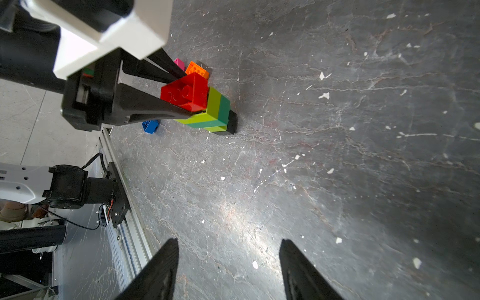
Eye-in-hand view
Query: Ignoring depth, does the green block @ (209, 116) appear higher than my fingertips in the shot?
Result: Yes
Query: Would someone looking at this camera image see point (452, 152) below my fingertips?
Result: No
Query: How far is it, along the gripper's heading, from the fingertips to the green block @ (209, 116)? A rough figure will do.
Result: 13 cm
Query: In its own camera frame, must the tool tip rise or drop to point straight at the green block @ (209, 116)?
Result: Up
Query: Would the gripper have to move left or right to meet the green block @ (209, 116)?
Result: Left
